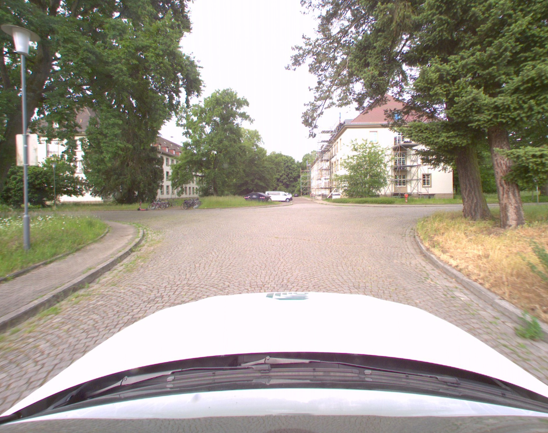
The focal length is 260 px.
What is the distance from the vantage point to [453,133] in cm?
718

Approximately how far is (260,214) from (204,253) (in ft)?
39.4

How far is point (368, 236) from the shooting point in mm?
9003

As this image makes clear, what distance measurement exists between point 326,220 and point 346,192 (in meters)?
23.9

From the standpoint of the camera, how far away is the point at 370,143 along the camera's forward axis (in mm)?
34819

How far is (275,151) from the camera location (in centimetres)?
7617

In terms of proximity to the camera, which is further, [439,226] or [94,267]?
[439,226]

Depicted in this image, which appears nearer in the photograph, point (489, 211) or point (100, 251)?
point (100, 251)

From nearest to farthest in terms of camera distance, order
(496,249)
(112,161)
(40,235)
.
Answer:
(496,249), (40,235), (112,161)

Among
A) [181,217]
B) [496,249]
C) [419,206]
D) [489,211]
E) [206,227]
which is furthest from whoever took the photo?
[419,206]

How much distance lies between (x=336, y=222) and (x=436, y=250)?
708cm

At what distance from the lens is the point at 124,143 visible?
15063 mm

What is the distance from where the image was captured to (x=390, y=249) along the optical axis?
6.98 metres

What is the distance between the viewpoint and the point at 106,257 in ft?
22.7

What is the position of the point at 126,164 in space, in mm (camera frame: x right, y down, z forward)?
(-20777, -7323, 37143)

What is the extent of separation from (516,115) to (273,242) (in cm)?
690

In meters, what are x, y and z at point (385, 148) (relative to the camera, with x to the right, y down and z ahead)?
(15.16, -9.06, 34.06)

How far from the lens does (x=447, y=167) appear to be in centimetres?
1093

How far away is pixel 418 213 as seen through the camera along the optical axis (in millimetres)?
18146

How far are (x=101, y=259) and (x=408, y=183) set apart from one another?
4290 cm

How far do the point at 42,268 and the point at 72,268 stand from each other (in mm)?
638

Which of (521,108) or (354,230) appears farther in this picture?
(354,230)

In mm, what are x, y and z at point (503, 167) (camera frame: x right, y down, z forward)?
(6421, -1358, 6942)
